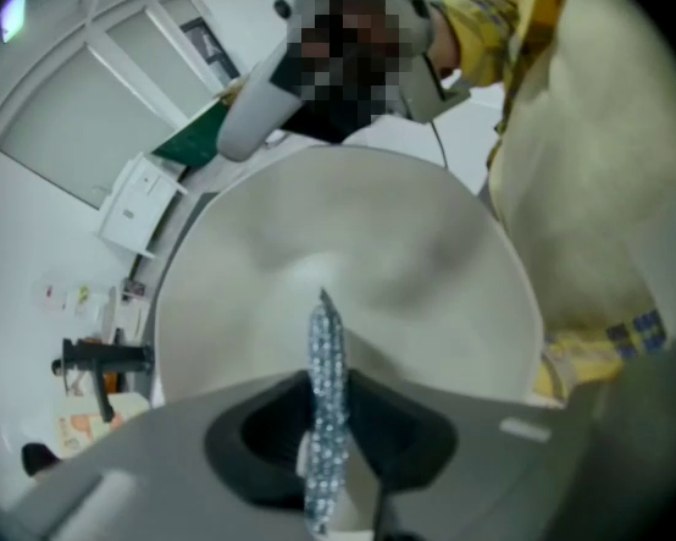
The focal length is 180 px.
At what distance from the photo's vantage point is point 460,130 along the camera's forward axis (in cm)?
50.9

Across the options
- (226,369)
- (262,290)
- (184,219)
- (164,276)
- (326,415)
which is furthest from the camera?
(184,219)

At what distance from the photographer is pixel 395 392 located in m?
0.067

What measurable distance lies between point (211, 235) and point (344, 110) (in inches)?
7.20

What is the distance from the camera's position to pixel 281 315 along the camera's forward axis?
214 millimetres

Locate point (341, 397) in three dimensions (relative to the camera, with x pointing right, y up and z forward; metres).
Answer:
(0.002, -0.066, 0.084)

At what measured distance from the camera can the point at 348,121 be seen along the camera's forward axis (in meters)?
0.137

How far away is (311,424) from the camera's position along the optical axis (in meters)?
0.079

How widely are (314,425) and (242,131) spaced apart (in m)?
0.170

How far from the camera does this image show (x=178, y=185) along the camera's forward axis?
175.0 cm

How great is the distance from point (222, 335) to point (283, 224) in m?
0.151

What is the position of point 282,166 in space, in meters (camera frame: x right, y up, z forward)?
(-0.053, 0.103, 0.163)

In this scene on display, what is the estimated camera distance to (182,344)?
14.8 cm

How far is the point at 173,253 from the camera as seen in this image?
0.317 m

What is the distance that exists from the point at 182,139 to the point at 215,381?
9.262 feet

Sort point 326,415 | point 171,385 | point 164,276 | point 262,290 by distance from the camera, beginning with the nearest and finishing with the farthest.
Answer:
point 326,415 < point 171,385 < point 262,290 < point 164,276

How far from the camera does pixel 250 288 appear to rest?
0.712 ft

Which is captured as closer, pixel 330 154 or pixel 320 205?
pixel 330 154

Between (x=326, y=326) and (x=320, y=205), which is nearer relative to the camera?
(x=326, y=326)

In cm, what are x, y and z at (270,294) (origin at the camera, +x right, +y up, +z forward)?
(-8.6, -3.1, 22.2)

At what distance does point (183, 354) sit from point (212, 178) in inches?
96.36

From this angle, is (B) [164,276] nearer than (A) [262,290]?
No

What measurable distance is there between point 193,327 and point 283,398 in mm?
171
